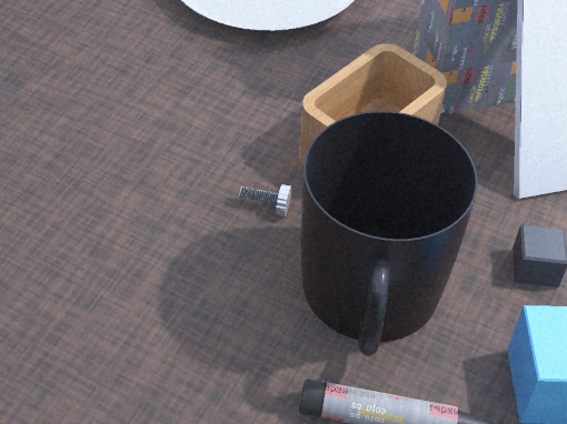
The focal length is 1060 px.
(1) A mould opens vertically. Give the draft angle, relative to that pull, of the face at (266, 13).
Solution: 90°
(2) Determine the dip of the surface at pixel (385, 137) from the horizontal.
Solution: 89°
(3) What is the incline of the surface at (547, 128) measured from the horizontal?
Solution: 66°
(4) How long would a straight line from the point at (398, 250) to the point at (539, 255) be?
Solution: 124 mm
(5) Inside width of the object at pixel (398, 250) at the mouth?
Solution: 88 mm
